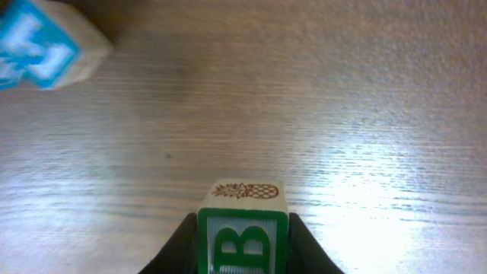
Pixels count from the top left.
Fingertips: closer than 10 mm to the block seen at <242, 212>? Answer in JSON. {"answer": false}
